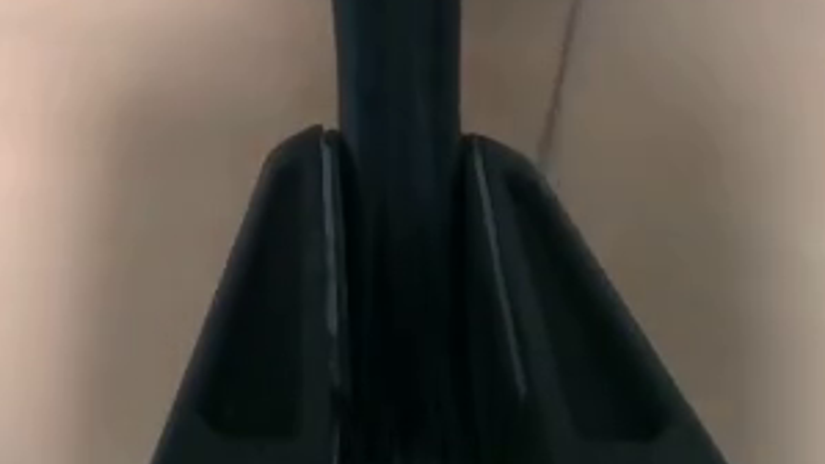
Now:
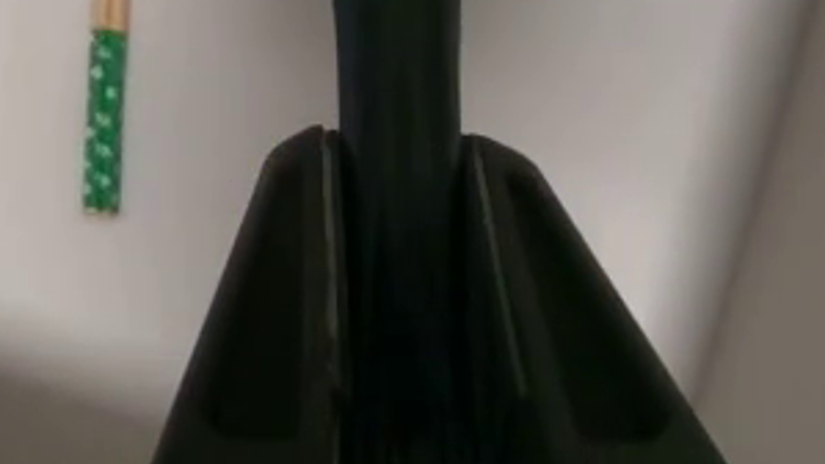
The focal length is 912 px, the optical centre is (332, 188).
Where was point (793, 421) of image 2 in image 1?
out of view
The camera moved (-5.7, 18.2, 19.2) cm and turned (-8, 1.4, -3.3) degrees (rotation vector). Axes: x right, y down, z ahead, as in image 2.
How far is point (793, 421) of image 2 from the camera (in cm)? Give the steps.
Same point in image 1: out of view, so can't triangulate
Depth by eye: about 27.5 cm
